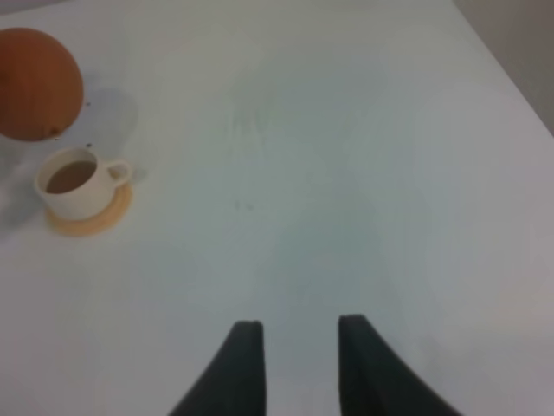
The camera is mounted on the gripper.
Along the approach axis, how far is the cup at (78, 204) ahead of the jaws?
A: 32.2 cm
B: 19.2 cm
Answer: A
Left/right offset of the cup at (78, 204) with respect to the end effector?
A: 16.3 cm left
B: 16.3 cm right
Answer: A
